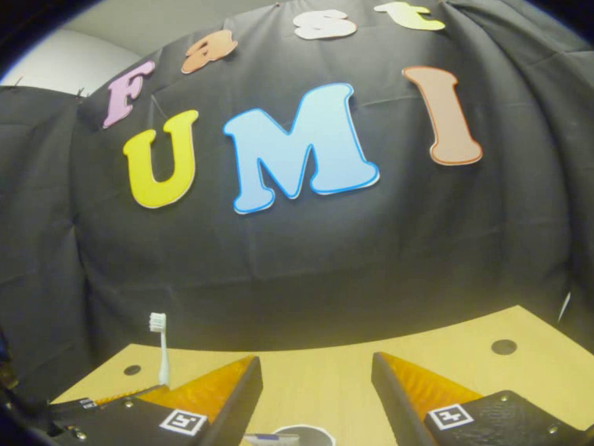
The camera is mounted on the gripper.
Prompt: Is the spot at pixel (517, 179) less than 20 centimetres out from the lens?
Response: No.

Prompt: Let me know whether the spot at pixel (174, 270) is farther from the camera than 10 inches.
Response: Yes.

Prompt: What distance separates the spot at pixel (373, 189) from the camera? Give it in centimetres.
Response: 53.9 centimetres.

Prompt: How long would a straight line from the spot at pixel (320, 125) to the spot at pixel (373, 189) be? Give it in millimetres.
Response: 226 millimetres.

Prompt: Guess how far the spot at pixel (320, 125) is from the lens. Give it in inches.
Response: 23.0 inches.

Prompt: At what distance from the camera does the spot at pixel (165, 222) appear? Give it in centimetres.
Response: 69.6 centimetres.

